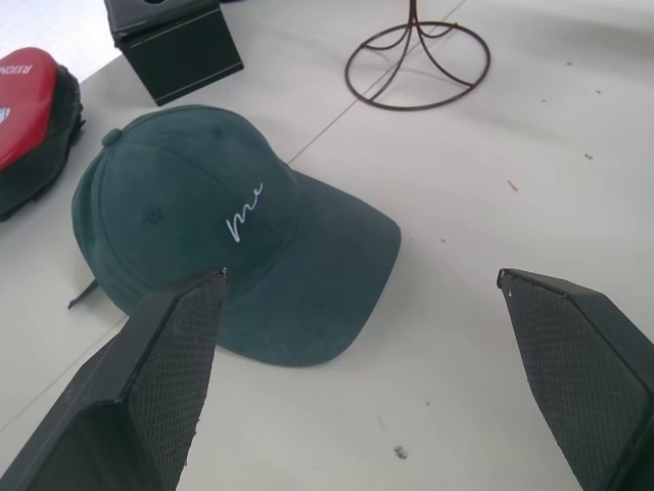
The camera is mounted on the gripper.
- Check whether the distance from the camera to the surface at (293, 357) exceeds 20 cm.
- yes
- Looking at this photo, what's the depth of the surface at (59, 84)? Round it. Answer in a sentence.
- In camera coordinates, the surface at (59, 84) has a depth of 46 cm.
- How far away from the viewer does the surface at (231, 53) sit? Round it. Answer in a sentence.
- The surface at (231, 53) sits 48 cm from the camera.
